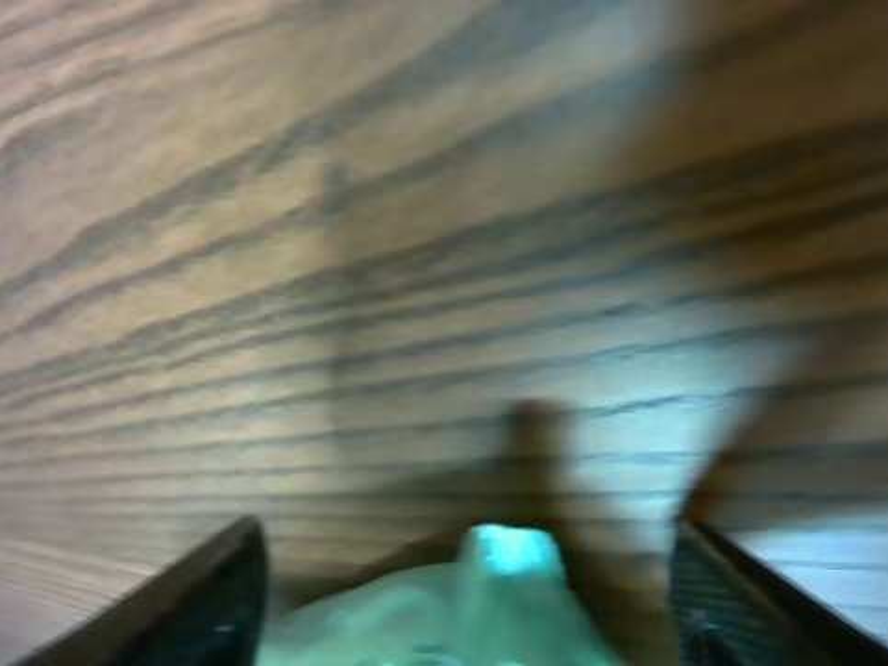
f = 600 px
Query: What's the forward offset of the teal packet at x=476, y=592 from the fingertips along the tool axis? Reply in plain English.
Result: Measured along the approach axis, the fingertips are short of the teal packet at x=476, y=592 by 0.009m.
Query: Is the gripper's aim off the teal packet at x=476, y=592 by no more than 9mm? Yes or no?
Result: No
